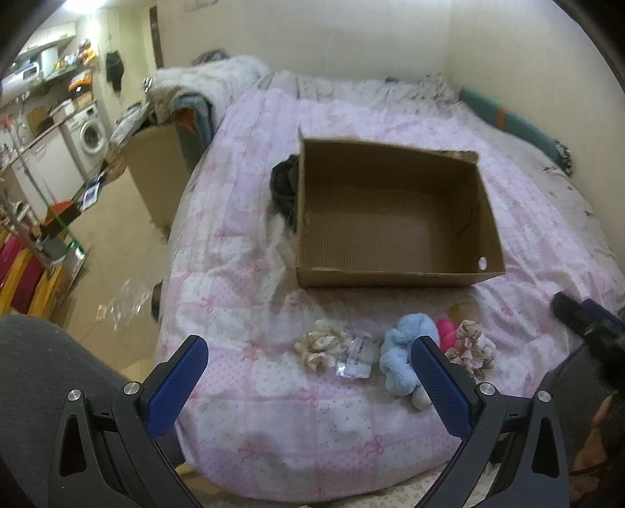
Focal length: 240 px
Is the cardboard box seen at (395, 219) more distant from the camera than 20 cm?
yes
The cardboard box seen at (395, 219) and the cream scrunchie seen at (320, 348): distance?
about 24.0 cm
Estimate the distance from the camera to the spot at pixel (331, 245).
about 35.4 cm
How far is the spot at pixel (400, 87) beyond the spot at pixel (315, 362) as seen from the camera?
about 89.6 cm
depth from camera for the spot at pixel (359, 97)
about 93.0 cm
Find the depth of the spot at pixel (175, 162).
about 70.3 cm
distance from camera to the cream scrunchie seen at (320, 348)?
about 24.7 cm
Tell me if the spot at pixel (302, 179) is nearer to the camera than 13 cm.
no
